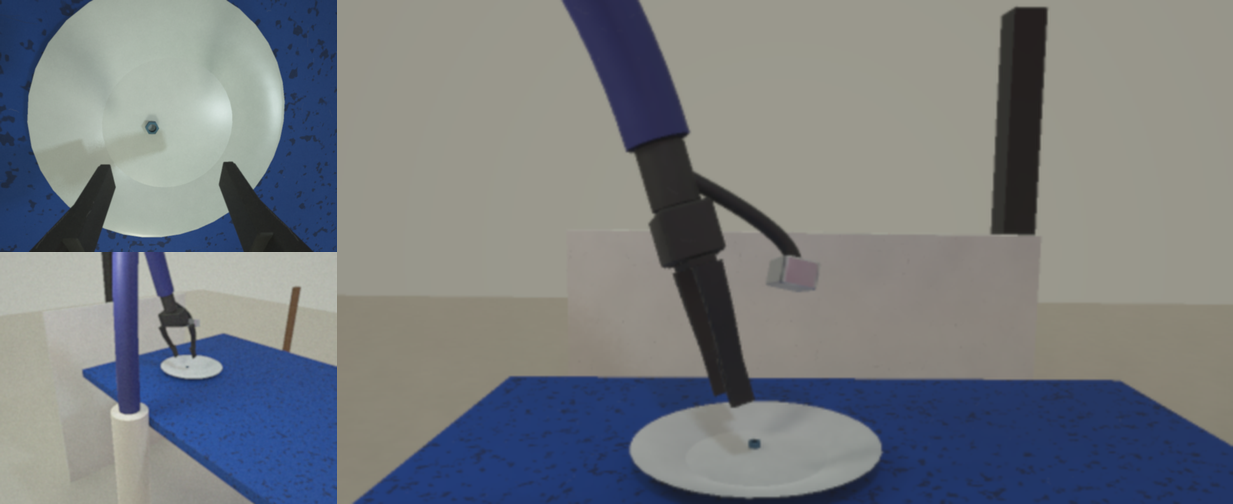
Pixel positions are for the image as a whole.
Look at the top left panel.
**Question:** distance camera the nut seen at column 154, row 131
Roughly is fine.
**Answer:** approximately 128mm

**Question:** Distance, point column 279, row 203 to the nut seen at column 154, row 131? Roughly is fine.
**Answer:** approximately 177mm

**Question:** What's the straight distance from point column 177, row 54 over to the plate seen at column 166, row 83? Roughly is fine.
**Answer:** approximately 23mm

**Question:** Work out how far point column 165, row 171 is from point column 116, row 231. Roughly is fine.
**Answer:** approximately 64mm

**Question:** is the plate seen at column 166, row 83 nearer to camera compared to point column 279, row 203
(Y/N)
**Answer:** Y

**Question:** depth from camera for point column 209, row 175
Roughly is fine.
**Answer:** approximately 151mm

**Question:** How far is point column 177, row 54 from where the picture was taken? Roughly is fine.
**Answer:** approximately 121mm

